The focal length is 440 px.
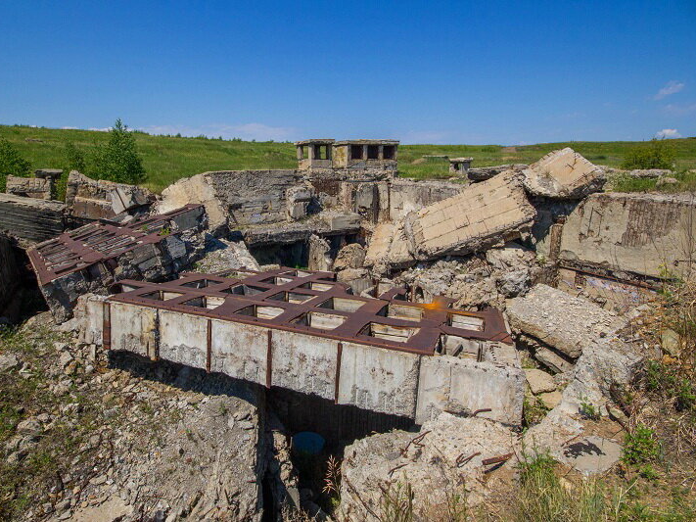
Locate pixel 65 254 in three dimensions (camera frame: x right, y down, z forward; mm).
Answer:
(-3567, -87, 5393)

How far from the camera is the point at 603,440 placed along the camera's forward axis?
3.00m

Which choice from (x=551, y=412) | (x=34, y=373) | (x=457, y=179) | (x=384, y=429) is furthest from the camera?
(x=457, y=179)

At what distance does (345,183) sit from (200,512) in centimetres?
980

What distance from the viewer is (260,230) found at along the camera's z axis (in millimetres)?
10161

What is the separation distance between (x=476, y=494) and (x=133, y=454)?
8.84 ft

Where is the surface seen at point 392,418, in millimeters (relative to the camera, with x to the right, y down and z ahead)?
(496, 1783, 4955)

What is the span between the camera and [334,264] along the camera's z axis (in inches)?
426

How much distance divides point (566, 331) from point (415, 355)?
10.6 ft

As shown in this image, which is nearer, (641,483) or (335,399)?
(641,483)

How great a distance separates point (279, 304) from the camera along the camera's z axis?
13.9 feet

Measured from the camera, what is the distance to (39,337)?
15.0 ft

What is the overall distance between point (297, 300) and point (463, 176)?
11.5m

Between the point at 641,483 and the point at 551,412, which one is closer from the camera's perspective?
the point at 641,483

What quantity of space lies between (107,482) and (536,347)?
508cm

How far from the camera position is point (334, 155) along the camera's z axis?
13.9m

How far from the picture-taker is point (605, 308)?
6.43m

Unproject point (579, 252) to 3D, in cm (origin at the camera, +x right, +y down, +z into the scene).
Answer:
(391, -15, 752)

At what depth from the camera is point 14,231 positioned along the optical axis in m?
6.43

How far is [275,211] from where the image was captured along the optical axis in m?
11.5

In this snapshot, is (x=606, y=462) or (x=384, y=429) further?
(x=384, y=429)

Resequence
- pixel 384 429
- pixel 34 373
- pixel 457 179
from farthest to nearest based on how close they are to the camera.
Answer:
pixel 457 179 → pixel 384 429 → pixel 34 373

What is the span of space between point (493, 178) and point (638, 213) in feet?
7.34
